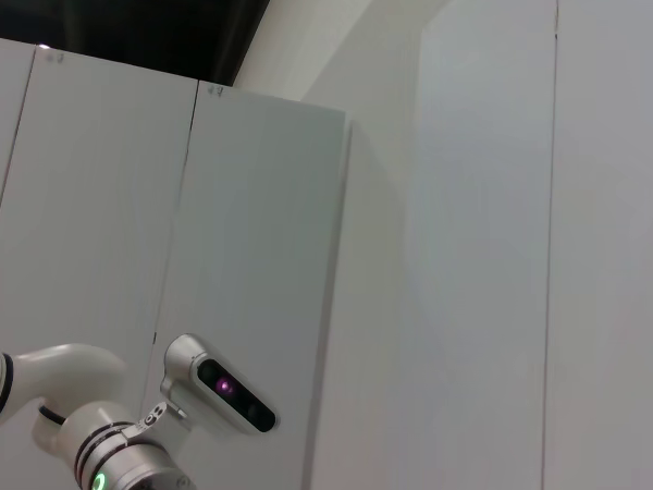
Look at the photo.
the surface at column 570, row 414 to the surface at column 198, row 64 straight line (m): 3.78
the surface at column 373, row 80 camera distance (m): 1.43
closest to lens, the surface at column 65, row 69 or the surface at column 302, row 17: surface at column 65, row 69
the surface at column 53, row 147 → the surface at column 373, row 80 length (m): 0.70
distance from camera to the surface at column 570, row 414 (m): 0.69
